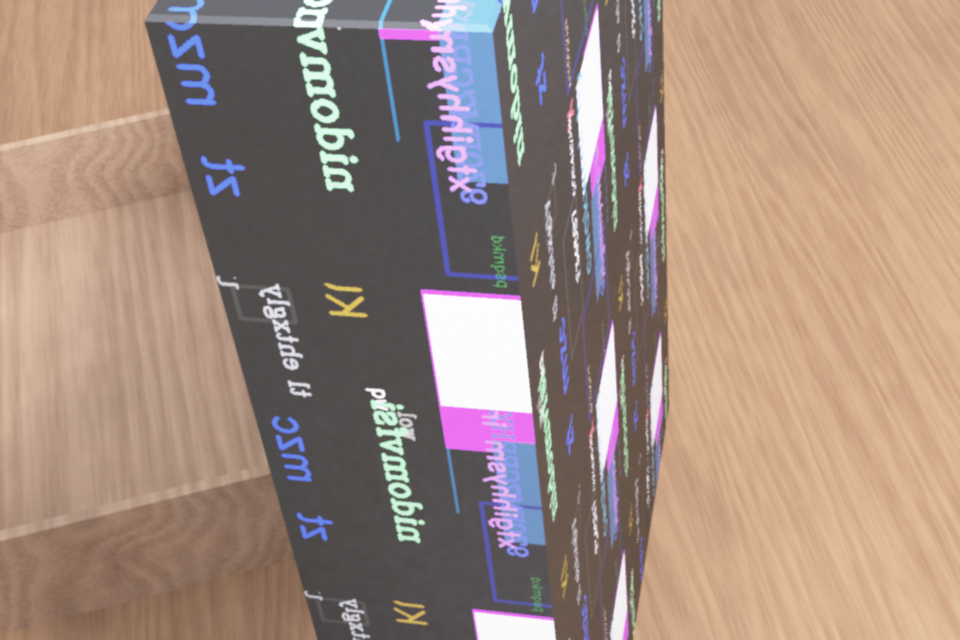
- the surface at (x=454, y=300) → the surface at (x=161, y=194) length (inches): 16.7
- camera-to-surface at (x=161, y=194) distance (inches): 26.1
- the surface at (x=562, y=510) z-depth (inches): 12.6
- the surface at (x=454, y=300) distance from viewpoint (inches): 10.2
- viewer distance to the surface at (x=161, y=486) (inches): 21.4
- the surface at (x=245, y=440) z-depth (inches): 21.9
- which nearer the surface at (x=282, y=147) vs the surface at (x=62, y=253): surface at (x=282, y=147)
